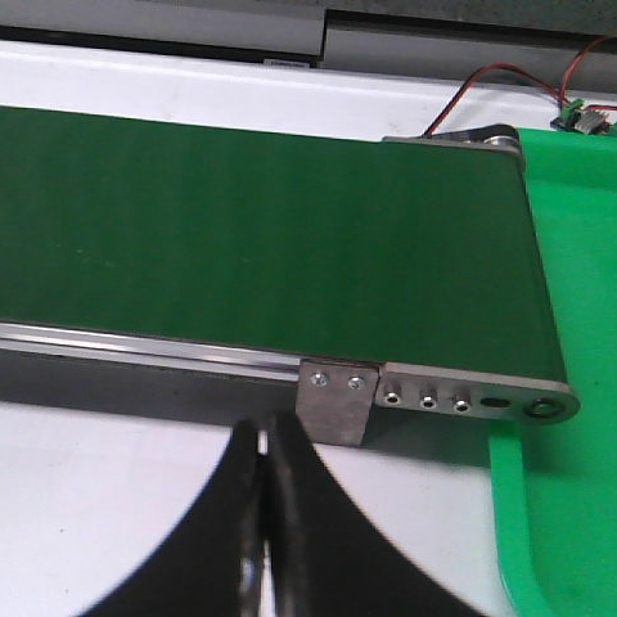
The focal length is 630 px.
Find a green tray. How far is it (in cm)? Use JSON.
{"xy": [611, 320], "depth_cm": 36.4}
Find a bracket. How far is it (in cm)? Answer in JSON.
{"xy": [338, 400], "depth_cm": 28.2}
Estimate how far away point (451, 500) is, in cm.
29.9
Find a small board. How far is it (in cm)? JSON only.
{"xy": [572, 108], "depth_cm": 47.8}
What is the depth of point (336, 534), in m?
0.075
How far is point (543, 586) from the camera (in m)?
0.273
